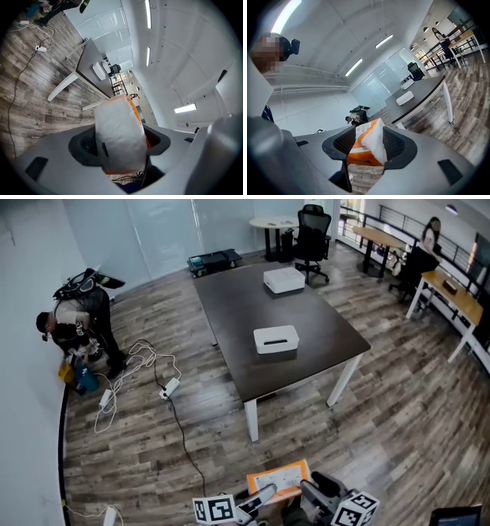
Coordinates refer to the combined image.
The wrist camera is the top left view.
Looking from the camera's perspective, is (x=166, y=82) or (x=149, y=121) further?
(x=149, y=121)

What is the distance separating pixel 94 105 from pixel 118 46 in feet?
11.447

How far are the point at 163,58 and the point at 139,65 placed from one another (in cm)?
221.8

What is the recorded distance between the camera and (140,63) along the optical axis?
168.18 inches

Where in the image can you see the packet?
[120,136]

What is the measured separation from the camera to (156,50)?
243.5 cm

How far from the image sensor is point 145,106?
16.791ft

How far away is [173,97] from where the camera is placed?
9.416 feet

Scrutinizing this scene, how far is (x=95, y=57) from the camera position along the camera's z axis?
2.452ft

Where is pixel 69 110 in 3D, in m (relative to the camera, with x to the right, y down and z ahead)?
(-0.881, 0.245, 0.767)

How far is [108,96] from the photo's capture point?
82.6 cm

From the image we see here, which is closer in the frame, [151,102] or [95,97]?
[95,97]

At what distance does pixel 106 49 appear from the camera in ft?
8.857

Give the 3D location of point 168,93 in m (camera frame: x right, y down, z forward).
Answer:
(3.137, -0.184, 3.174)

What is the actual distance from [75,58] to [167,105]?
17.496ft

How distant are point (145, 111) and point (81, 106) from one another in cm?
541.6

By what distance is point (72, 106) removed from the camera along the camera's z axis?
2.815 ft

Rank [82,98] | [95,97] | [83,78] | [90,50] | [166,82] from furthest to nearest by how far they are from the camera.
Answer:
1. [166,82]
2. [95,97]
3. [82,98]
4. [90,50]
5. [83,78]
